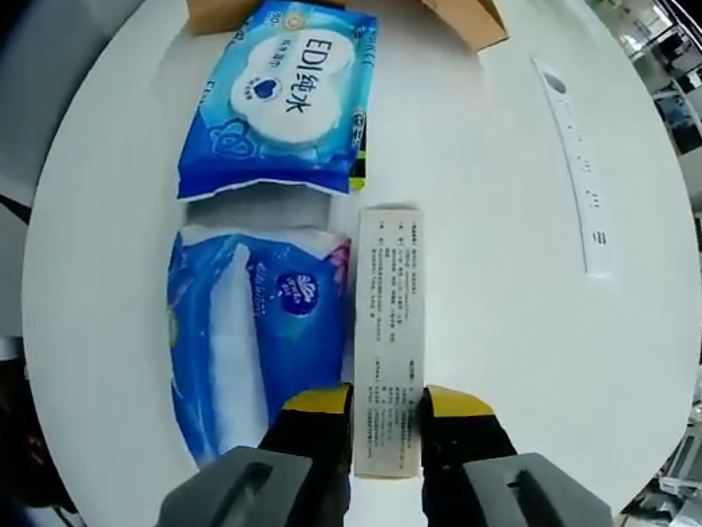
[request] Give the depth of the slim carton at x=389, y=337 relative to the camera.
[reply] Around 11.1 centimetres
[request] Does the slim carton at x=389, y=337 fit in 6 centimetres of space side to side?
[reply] Yes
